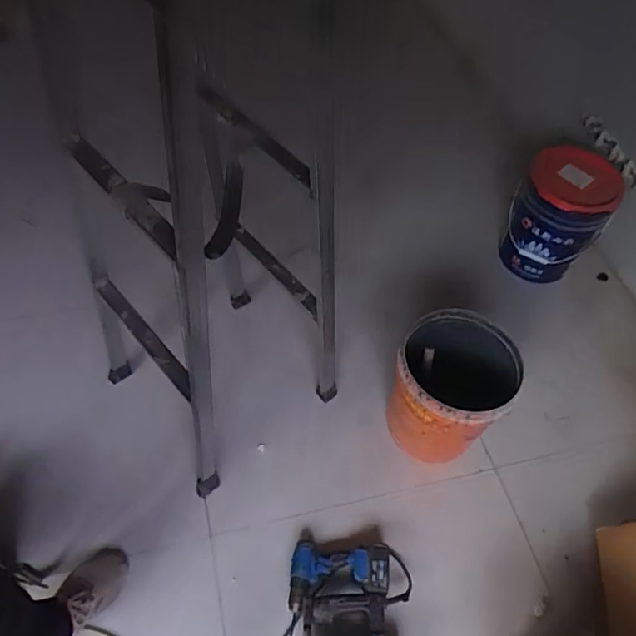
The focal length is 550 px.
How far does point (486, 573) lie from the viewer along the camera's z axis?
1408mm

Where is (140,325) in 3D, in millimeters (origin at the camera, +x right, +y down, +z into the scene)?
(-396, 16, 1234)

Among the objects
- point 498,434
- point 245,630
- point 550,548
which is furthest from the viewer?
point 498,434

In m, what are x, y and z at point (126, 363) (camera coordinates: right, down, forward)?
(-0.542, 0.129, 1.569)

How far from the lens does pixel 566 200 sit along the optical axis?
1.842 m

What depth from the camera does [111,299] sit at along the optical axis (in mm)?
1266

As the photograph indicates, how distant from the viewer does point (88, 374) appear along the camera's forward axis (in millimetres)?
1564

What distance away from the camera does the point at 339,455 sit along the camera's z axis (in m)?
1.571

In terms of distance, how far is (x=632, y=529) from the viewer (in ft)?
4.366

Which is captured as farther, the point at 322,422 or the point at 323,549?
the point at 322,422

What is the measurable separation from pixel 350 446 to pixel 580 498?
0.646 meters

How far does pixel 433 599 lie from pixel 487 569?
0.165 meters

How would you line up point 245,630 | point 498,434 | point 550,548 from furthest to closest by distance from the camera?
point 498,434 > point 550,548 > point 245,630

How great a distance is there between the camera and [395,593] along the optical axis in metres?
1.357

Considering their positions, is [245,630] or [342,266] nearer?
[245,630]

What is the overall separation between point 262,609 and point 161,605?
0.236 metres

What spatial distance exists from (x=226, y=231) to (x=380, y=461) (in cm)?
79.0

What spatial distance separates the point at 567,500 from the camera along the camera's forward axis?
5.014 ft

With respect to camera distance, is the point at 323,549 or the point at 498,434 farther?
the point at 498,434

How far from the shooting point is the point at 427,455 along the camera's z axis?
60.03 inches

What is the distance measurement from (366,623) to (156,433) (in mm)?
720

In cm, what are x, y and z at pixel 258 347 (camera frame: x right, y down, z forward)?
(-19.0, 9.5, 177.0)

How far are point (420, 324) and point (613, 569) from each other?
0.751m
